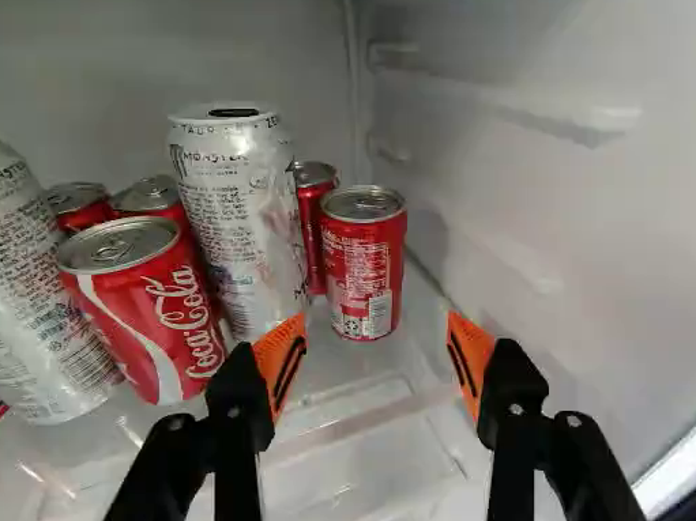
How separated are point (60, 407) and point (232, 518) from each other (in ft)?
0.539

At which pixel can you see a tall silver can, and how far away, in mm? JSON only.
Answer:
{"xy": [237, 219], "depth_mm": 187}

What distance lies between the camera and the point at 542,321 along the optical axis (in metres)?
0.185

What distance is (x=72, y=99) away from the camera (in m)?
0.300

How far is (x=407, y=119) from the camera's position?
286mm

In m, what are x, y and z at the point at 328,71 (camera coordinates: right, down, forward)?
(-0.019, -0.202, 0.353)

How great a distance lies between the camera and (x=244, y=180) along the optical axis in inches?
7.03

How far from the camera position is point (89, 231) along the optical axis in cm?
18.2

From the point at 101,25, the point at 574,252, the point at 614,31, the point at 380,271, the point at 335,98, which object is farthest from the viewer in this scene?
the point at 335,98

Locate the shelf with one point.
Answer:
(352,422)

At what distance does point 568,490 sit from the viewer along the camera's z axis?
10.1 centimetres

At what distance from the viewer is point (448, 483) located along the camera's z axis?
0.312 meters

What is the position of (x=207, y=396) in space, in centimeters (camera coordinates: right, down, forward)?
(-5.1, 5.0, 12.2)

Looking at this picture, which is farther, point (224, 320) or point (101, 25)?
point (101, 25)

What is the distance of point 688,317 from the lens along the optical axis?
0.373ft

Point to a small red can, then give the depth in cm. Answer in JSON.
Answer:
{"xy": [364, 264], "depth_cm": 20.6}

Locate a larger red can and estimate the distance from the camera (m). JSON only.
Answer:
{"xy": [146, 313], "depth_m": 0.170}

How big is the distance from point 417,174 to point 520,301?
0.147 m

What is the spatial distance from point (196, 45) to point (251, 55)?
0.047 meters

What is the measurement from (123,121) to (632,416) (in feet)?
1.439
